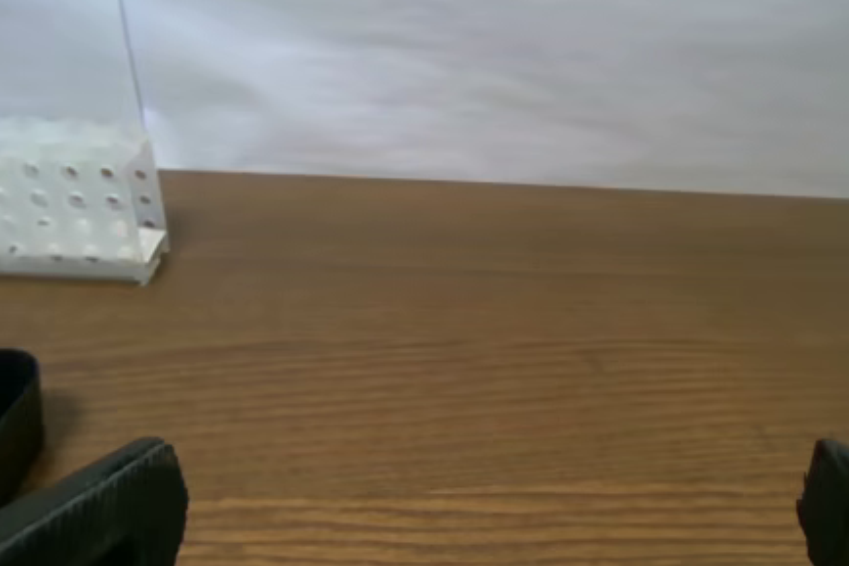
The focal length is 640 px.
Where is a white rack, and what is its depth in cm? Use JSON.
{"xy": [4, 194], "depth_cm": 39.5}
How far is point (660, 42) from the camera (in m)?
0.591
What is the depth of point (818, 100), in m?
0.648
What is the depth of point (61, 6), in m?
0.506
